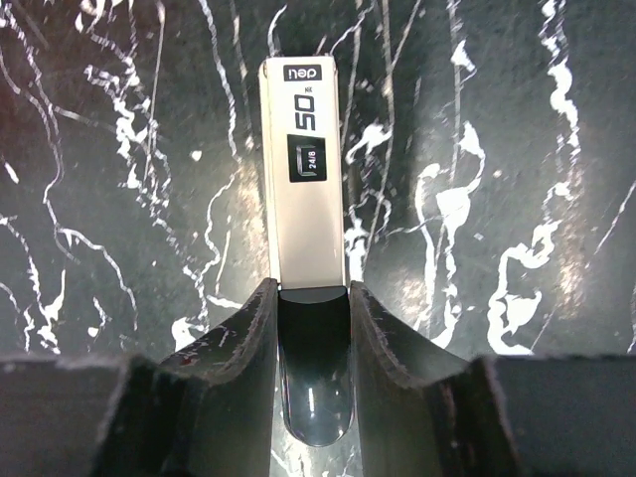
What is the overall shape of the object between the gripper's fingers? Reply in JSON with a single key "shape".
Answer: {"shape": "long and narrow, with a rounded end"}
Quick one: depth of the surface at (182, 222), in inches? Leave out the unit.
Answer: 7.7
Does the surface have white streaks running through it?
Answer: Yes, white streaks run across the dark surface.
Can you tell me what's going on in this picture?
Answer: A dark gripper is positioned around a long beige and black object, which looks like a stapler, on a dark marbled surface with white veins.
The stapler @ (303, 169) or the surface at (351, 265), farther from camera?
Answer: surface at (351, 265)
